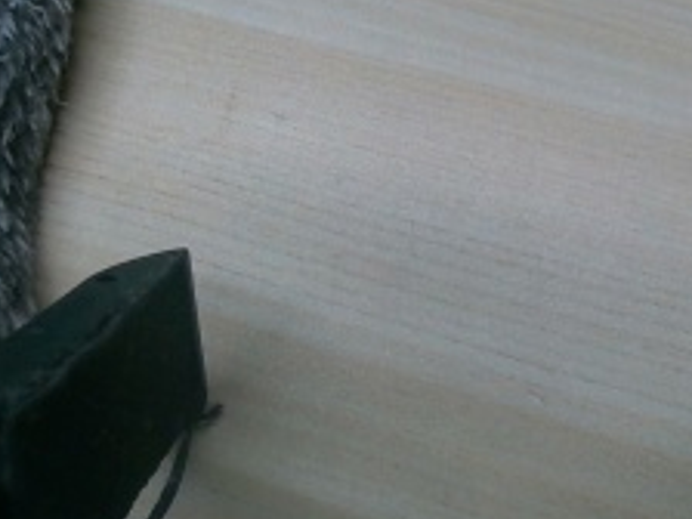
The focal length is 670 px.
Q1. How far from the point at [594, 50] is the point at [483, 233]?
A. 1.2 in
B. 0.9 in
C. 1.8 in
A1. C

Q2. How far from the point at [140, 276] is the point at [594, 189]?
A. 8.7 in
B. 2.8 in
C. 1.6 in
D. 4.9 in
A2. B

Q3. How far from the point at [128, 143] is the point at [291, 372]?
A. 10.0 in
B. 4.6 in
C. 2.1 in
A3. C

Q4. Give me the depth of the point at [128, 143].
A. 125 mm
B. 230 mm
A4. A

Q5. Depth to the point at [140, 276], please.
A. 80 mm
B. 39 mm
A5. A

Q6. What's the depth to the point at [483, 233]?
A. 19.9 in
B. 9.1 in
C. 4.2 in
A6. C

